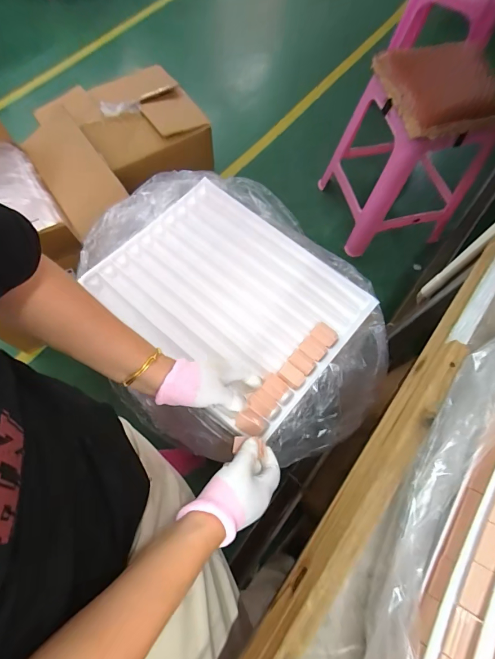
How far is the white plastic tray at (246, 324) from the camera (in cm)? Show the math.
Edge pixels: (106, 254), (296, 407)
Physical size: about 40.3 cm
Size in the image = sqrt((296 - 106)^2 + (407 - 254)^2) = 244 px
Focal length: about 330 px
Distance from the camera = focal length * physical size / size in the image = 330 * 40.3 / 244 = 54.5 cm
